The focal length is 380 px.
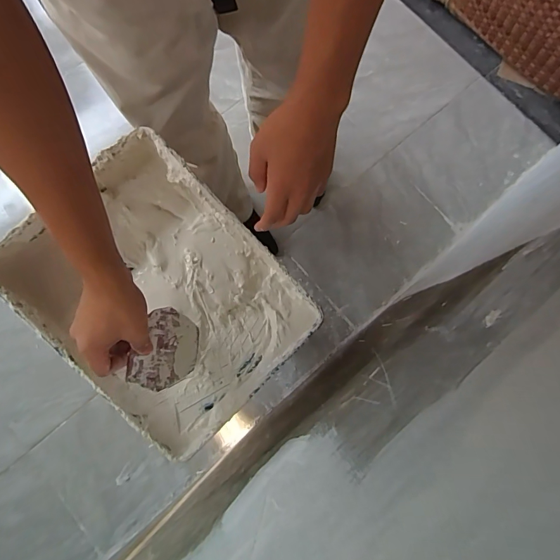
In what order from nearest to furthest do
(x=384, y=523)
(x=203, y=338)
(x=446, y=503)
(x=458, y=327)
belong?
(x=446, y=503)
(x=384, y=523)
(x=458, y=327)
(x=203, y=338)

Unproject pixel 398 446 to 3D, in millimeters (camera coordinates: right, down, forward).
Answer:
(77, 108, 244)

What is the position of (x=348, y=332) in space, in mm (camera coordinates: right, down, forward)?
(174, 134, 954)

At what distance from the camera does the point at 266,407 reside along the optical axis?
925 mm

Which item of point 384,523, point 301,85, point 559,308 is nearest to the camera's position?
point 384,523

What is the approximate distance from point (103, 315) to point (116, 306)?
0.014 m

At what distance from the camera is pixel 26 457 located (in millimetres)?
868

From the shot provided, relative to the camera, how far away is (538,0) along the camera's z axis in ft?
3.186

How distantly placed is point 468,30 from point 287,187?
3.926ft

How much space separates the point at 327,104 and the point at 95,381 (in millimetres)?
407

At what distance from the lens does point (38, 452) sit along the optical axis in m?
0.870

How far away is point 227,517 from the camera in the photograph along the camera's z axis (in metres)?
0.397

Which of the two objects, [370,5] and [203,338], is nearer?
[370,5]

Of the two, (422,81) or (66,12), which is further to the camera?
(422,81)

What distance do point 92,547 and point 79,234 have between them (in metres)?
0.854

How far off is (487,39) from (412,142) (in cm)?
43.1

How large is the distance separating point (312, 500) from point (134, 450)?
0.756 meters

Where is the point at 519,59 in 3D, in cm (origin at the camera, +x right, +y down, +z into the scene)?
(70.0, -64.6, 110.3)

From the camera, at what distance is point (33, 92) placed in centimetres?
27.8

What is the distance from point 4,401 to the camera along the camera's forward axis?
2.949 feet

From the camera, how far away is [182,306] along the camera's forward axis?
20.05 inches

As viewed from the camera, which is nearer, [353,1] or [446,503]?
[446,503]

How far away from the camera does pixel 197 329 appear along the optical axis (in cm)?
50.4
